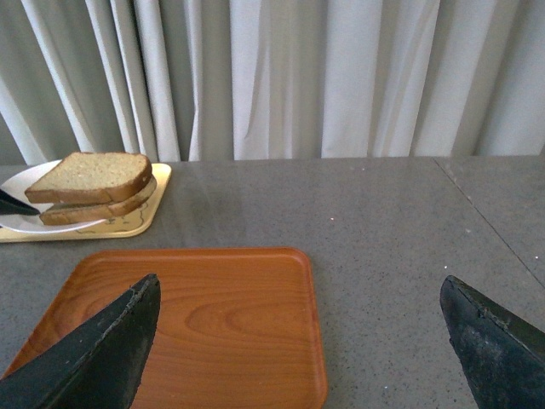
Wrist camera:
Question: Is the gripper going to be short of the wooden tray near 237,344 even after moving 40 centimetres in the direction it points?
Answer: No.

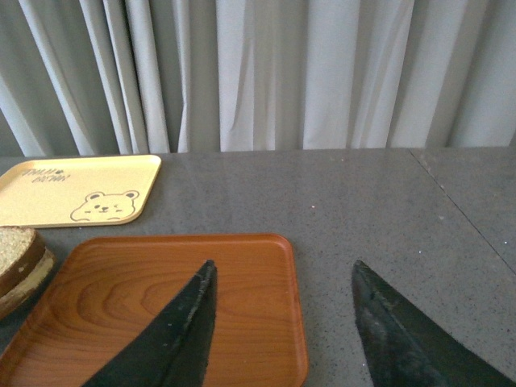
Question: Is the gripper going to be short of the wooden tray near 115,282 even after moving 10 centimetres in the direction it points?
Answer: Yes.

